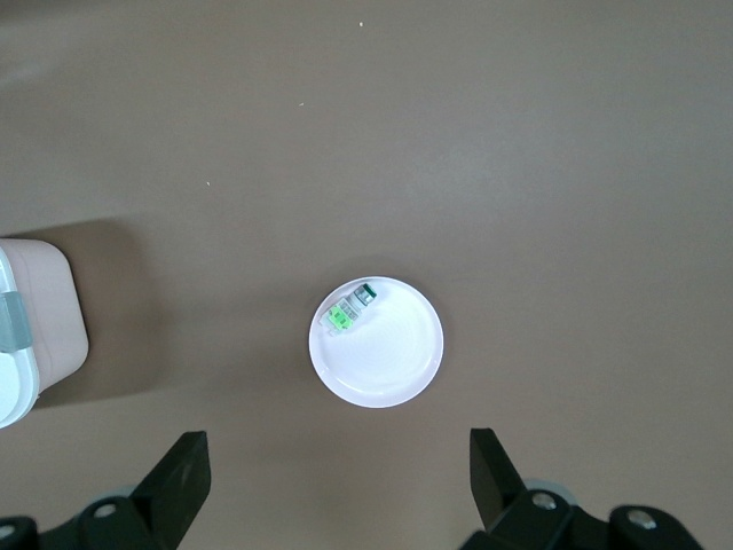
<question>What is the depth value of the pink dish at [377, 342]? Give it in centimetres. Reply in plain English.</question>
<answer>The estimated depth of the pink dish at [377, 342] from the camera is 62.4 cm.</answer>
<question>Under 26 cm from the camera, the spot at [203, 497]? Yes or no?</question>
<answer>yes</answer>
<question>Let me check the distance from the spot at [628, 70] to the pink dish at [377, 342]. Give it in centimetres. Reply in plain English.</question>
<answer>The real-world distance between the spot at [628, 70] and the pink dish at [377, 342] is approximately 48.7 cm.</answer>
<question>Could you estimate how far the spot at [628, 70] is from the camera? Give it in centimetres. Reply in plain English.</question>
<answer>The z-distance from the camera to the spot at [628, 70] is 56.9 cm.</answer>
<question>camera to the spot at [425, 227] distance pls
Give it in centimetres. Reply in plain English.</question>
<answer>The camera sees the spot at [425, 227] at a depth of 60.4 cm.</answer>
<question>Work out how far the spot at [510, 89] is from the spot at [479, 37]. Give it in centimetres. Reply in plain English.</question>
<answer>Between the spot at [510, 89] and the spot at [479, 37], the distance is 7.9 cm.</answer>
